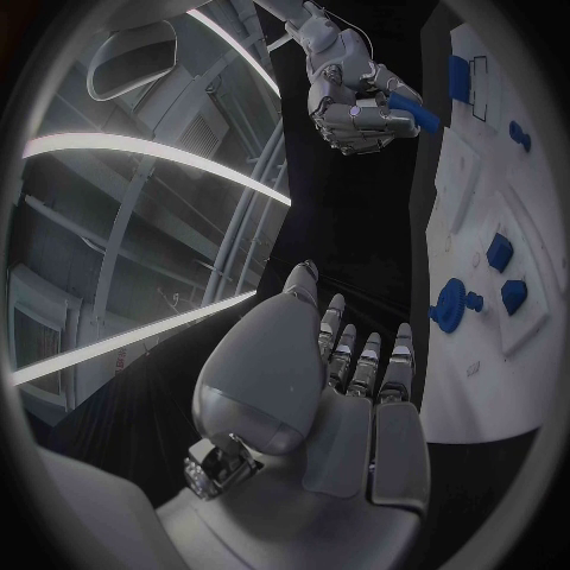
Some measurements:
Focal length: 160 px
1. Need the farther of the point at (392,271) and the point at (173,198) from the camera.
Between the point at (392,271) and the point at (173,198), the more distant from the lens is the point at (173,198).
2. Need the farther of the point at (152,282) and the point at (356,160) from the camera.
Between the point at (152,282) and the point at (356,160), the more distant from the lens is the point at (152,282).
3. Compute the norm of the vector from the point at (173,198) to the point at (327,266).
The straight-line distance between the point at (173,198) and the point at (327,266) is 6.5 ft.
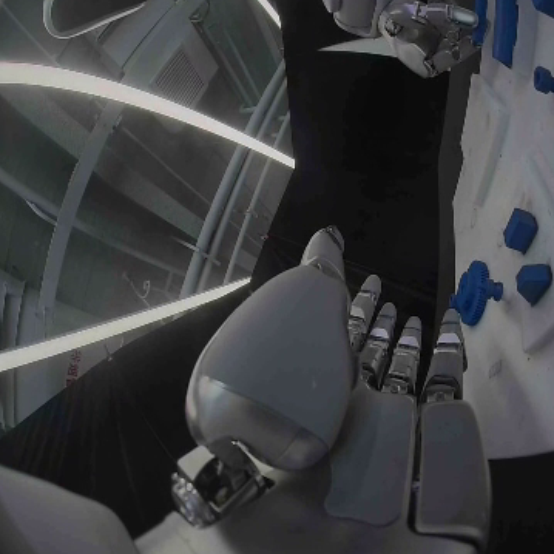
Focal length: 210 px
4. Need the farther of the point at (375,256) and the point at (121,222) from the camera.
Between the point at (375,256) and the point at (121,222), the more distant from the lens is the point at (121,222).
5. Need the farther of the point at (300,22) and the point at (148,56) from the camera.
Between the point at (300,22) and the point at (148,56), the more distant from the lens is the point at (148,56).
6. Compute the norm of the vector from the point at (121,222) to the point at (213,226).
The straight-line distance between the point at (121,222) and the point at (213,226) is 3.2 ft.
